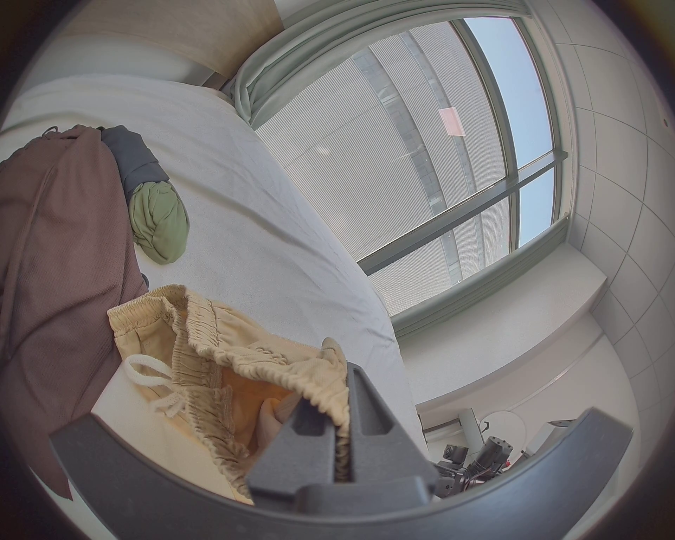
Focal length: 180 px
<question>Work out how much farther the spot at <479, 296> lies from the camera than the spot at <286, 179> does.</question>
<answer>0.797 meters</answer>
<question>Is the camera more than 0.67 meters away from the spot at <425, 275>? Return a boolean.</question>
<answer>true</answer>
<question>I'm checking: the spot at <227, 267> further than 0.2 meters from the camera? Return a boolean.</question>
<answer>true</answer>
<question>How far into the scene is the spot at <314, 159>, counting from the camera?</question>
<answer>1.072 meters</answer>
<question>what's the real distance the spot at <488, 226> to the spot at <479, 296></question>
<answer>0.793 meters</answer>
